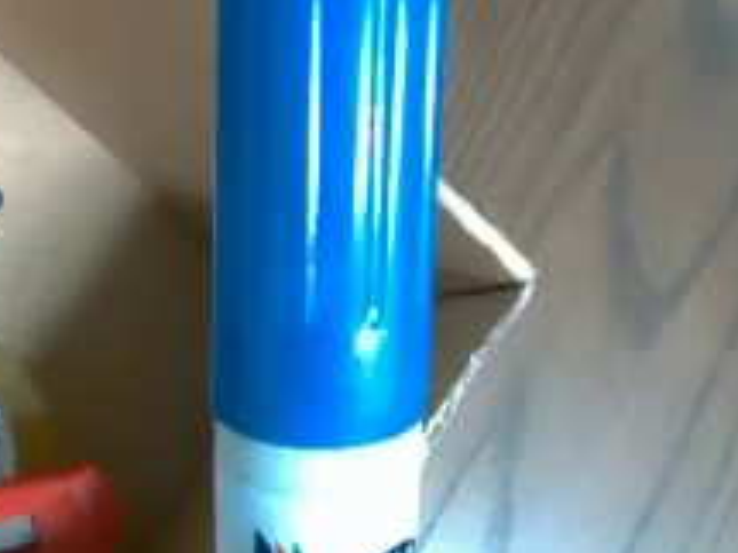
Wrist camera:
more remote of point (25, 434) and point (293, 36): point (25, 434)
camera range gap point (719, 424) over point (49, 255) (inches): 4
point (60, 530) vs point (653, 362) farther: point (653, 362)
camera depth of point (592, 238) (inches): 14
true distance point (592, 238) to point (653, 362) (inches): 2
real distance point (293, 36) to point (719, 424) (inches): 13
